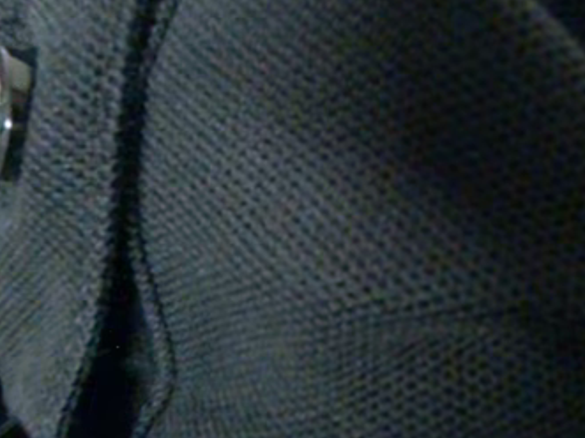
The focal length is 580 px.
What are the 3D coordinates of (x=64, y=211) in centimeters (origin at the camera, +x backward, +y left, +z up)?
(-7.0, 2.6, 0.1)

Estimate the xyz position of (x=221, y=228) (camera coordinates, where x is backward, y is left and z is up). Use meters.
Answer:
(-0.062, 0.007, -0.001)

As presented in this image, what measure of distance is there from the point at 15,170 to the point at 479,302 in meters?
0.055

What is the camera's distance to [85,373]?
0.227 ft

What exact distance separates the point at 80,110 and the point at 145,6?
14 mm

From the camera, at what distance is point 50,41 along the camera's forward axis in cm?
6.8

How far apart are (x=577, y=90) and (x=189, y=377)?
53mm

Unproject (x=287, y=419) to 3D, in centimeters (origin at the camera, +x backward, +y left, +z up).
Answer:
(-6.2, 0.0, -2.2)

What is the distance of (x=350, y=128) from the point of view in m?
0.056

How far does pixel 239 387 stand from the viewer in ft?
0.213

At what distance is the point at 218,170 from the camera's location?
0.061m

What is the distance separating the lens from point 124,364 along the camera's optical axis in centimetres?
7.2

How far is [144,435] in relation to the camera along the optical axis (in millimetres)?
72

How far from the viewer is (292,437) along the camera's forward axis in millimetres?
62

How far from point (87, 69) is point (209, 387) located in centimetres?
3.8

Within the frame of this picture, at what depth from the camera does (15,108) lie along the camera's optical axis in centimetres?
7.0

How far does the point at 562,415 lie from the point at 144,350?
0.048m
